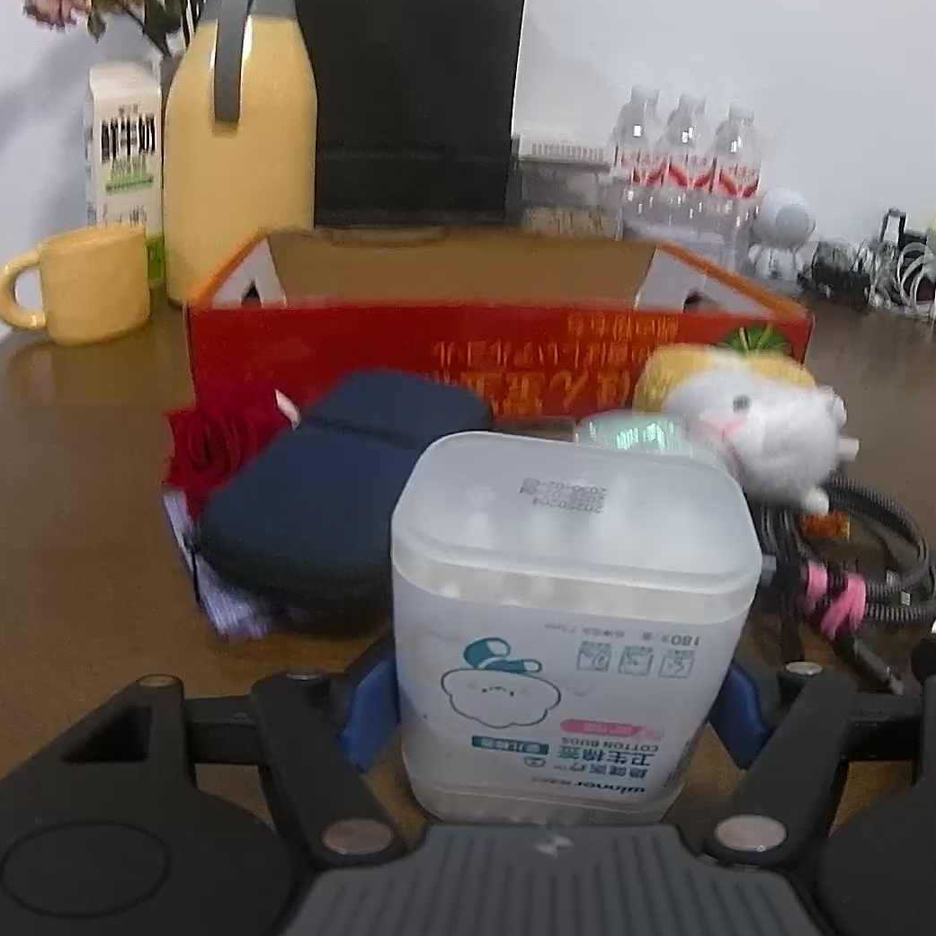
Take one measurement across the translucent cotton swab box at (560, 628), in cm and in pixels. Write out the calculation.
Actual size ≈ 5.8 cm
Endpoints: (393, 628), (743, 628)
Size in the image = 743 - 393 = 350 px
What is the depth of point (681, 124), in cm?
72.4
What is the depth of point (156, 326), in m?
0.453
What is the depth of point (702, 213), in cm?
75.0
